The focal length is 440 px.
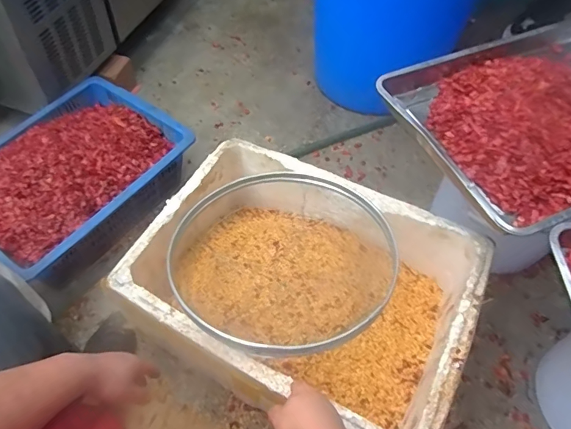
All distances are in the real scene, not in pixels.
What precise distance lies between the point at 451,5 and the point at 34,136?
3.849ft

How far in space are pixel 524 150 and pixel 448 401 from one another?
17.02 inches

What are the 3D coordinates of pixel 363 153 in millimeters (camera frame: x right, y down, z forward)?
(234, -185, 1365)

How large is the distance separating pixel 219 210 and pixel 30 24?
67.3 cm

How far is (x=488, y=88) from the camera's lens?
2.788 ft

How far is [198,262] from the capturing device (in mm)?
954

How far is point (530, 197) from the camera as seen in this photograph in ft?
2.478

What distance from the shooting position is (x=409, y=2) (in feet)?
4.282

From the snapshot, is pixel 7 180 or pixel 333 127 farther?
pixel 333 127

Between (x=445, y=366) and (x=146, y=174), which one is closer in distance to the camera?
(x=445, y=366)

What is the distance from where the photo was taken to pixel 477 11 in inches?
72.58

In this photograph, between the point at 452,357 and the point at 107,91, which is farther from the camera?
the point at 107,91

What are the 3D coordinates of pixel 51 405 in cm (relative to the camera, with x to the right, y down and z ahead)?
(-26.3, 21.5, 46.9)

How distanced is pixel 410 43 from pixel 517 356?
0.946 m

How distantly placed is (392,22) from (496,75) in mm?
611

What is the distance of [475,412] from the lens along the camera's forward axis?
0.936m

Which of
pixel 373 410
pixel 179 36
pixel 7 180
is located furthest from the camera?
pixel 179 36

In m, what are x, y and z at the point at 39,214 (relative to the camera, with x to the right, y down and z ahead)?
(-0.570, 0.000, 0.965)

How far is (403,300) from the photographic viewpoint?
89.7cm

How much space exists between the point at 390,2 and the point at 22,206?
45.60 inches

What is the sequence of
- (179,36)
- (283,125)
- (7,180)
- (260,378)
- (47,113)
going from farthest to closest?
(179,36), (283,125), (47,113), (7,180), (260,378)

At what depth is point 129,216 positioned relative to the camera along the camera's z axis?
1.142 meters

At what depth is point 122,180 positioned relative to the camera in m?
1.041
